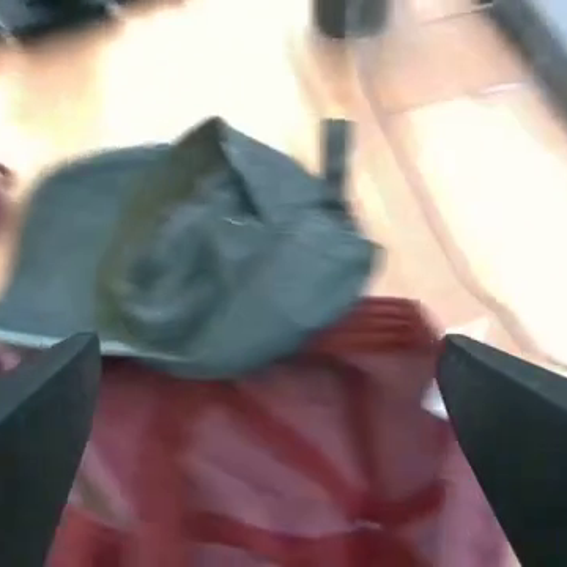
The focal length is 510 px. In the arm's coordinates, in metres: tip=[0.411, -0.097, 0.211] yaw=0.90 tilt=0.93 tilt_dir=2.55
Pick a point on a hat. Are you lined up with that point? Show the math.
Hat: pixel (196, 252)
Where the gripper would land, going straight down: (276, 512)
Gap right in the picture ≈ -0.044 m
Gap up in the picture ≈ 0.158 m
Picture right, in the arm's axes = (cos(yaw), sin(yaw)) = (cos(0.90), sin(0.90)) = (0.622, 0.783)
Picture up, in the arm's axes = (-sin(yaw), cos(yaw)) = (-0.783, 0.622)
Move = gap right × picture right + gap up × picture up = -0.044 × (0.622, 0.783) + 0.158 × (-0.783, 0.622) = (-0.151, 0.064) m
Target = tip + move = (0.411, -0.097) + (-0.151, 0.064) = (0.260, -0.033) m
Distance to move = √((-0.151)² + 0.064²) = 0.164 m
Lined up (within 0.02 m)? 0.164 ≥ 0.02, so no
